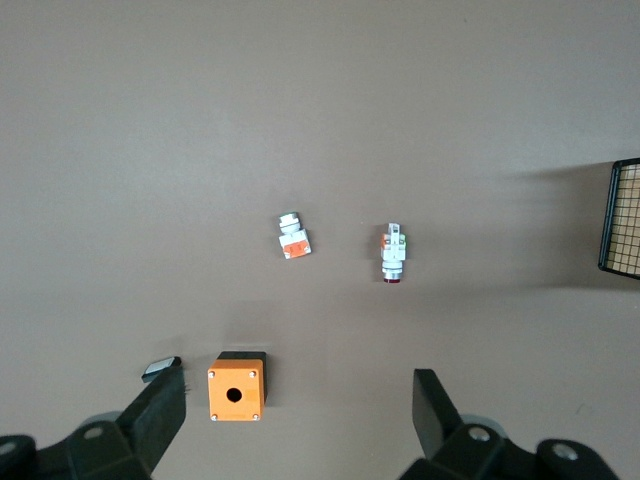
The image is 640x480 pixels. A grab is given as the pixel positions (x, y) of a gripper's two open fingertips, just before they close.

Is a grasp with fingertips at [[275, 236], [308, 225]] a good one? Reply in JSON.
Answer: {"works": true}

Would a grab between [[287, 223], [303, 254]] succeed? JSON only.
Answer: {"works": false, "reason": "finger_hits_object"}

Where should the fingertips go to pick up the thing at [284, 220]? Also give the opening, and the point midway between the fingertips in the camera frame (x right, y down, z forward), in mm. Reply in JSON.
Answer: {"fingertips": [[275, 241], [312, 228]], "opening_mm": 57, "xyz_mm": [-43, -14, 564]}

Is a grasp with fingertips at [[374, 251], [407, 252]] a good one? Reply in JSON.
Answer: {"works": true}

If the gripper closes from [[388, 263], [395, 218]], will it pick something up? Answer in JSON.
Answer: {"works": false, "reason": "finger_hits_object"}

